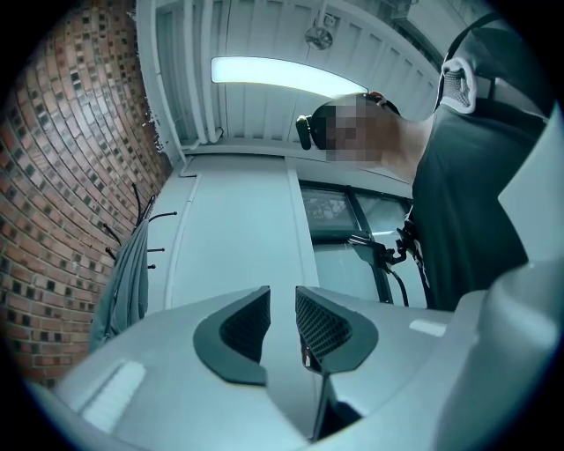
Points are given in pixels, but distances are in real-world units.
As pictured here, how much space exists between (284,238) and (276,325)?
0.604 m

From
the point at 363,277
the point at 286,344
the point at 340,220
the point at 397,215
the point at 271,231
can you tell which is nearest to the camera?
the point at 286,344

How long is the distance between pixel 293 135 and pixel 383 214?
1944mm

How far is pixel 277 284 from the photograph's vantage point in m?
0.829

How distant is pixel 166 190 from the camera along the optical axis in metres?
1.049

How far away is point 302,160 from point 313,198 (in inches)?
20.88

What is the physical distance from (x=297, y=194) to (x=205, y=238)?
87.7 cm

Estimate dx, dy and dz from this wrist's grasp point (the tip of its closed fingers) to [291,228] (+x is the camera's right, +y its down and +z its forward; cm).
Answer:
(6.8, -1.6, 95.9)

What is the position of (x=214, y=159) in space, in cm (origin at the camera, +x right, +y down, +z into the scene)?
(-79.1, -75.7, 137.6)

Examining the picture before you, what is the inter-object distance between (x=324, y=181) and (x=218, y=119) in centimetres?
164.0

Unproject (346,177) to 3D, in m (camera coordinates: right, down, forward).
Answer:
(0.993, -0.715, 1.855)

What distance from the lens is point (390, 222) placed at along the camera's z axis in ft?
6.264

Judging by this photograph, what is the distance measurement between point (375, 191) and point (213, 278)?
9.217 feet

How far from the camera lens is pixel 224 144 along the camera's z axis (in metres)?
1.316

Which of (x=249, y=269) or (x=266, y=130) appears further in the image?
(x=266, y=130)

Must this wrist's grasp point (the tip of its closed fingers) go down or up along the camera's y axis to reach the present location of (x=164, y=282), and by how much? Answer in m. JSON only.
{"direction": "down", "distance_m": 0.344}

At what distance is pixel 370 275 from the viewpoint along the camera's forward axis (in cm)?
134.4

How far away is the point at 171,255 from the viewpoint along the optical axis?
78.4cm

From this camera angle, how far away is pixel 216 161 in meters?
1.362

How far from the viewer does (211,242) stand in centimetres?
89.7

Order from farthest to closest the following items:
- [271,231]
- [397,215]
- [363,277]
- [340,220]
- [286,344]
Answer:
1. [397,215]
2. [340,220]
3. [363,277]
4. [271,231]
5. [286,344]

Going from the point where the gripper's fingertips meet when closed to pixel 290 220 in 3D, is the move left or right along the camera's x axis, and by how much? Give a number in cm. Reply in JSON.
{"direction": "right", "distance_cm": 6.3}

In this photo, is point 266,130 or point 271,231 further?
point 266,130

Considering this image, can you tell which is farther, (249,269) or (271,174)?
(271,174)

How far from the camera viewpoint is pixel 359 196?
2.032 m

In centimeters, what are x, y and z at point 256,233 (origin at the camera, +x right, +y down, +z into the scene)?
(-19.7, 7.5, 99.5)

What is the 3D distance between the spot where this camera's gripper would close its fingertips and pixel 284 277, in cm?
81.1
